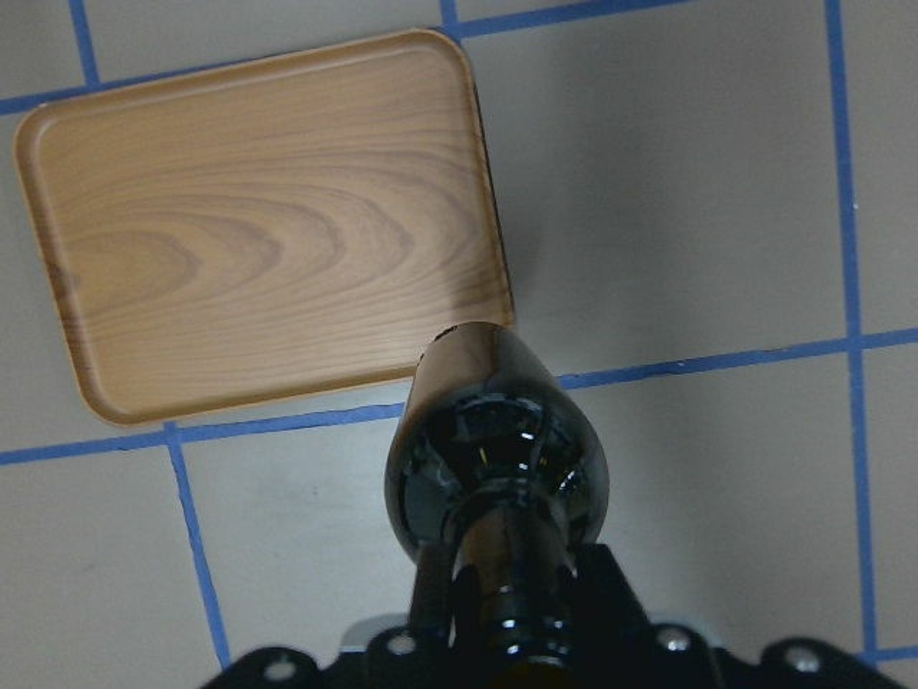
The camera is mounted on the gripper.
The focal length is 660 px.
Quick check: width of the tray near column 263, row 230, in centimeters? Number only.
31.1
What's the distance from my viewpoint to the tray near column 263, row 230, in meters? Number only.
0.452
